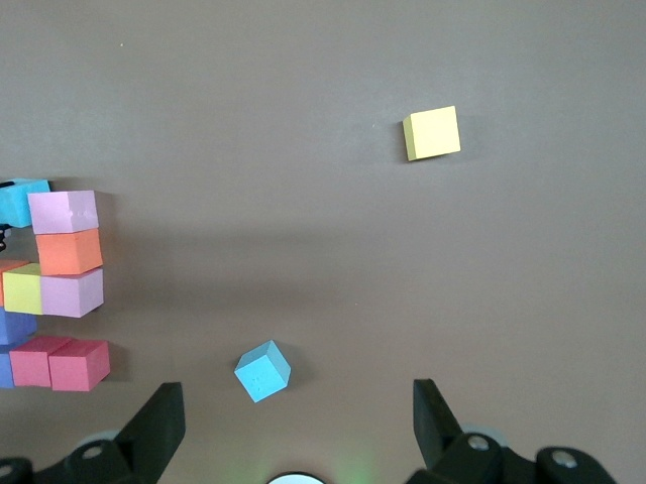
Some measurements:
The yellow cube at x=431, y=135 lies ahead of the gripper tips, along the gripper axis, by 36 cm.
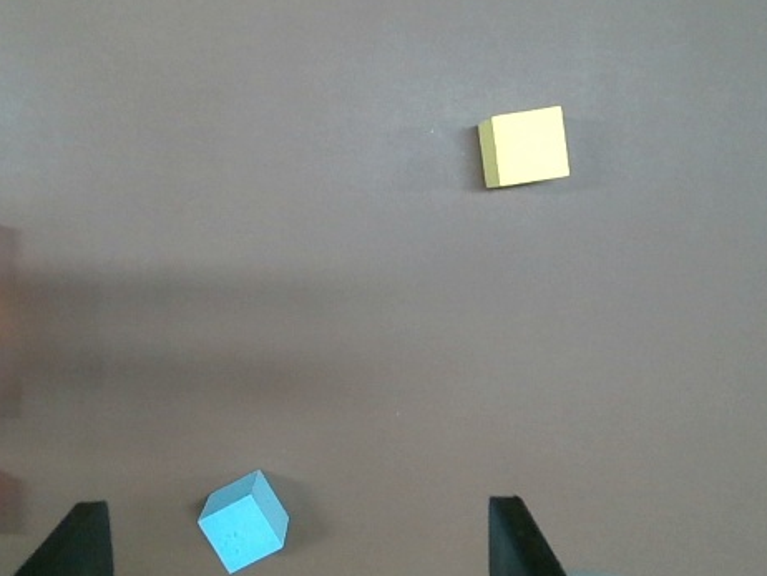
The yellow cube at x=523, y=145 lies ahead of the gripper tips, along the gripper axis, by 38 cm.
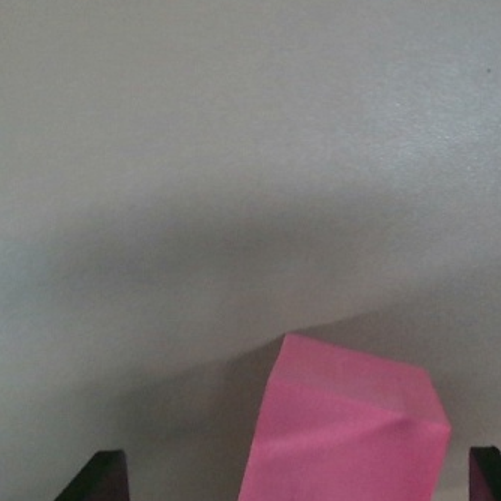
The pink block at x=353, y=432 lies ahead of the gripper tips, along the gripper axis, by 2 cm.
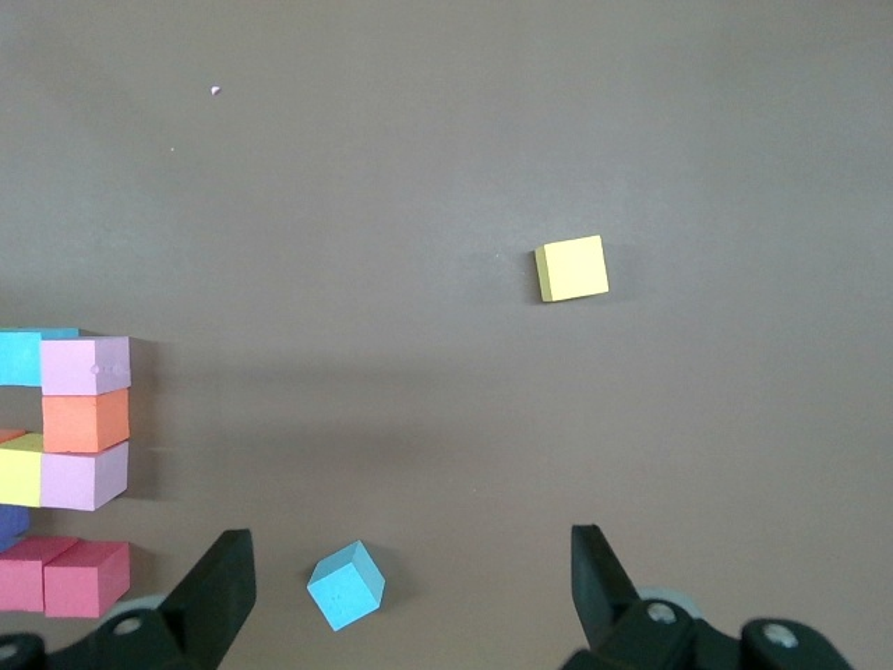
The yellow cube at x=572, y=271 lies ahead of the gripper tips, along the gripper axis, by 39 cm.
